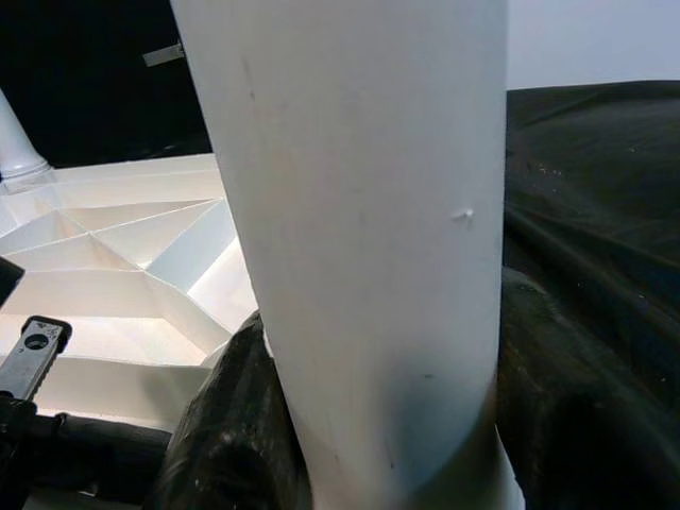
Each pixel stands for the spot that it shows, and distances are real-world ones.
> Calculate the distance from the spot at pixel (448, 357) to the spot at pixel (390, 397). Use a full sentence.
Between the spot at pixel (448, 357) and the spot at pixel (390, 397), the distance is 0.010 m.
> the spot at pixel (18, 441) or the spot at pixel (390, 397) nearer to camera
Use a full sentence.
Between the spot at pixel (18, 441) and the spot at pixel (390, 397), the one closer to the camera is the spot at pixel (390, 397).
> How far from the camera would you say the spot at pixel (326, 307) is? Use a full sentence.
The z-distance from the camera to the spot at pixel (326, 307) is 0.055 m.
